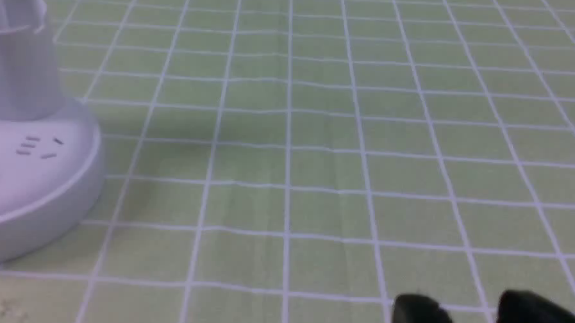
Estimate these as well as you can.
Measured from the camera, the surface at (272, 320) is twenty-six centimetres away.
Measured from the camera, the surface at (327, 102) is forty-one centimetres away.
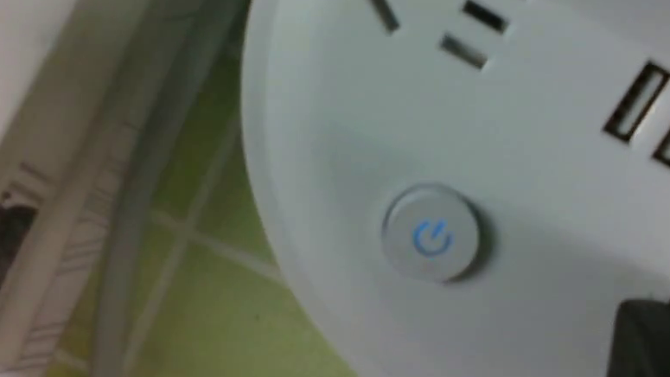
Measured from the camera, the surface at (234, 255) is seventeen centimetres away.
Measured from the camera, the surface at (288, 150) is thirteen centimetres away.
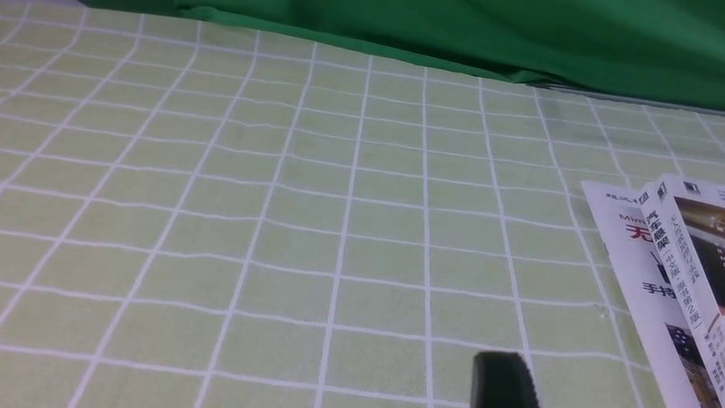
Measured from the camera, the surface at (551, 1) is sixty centimetres away.
Measured from the camera, the surface at (259, 170) is forty-six centimetres away.
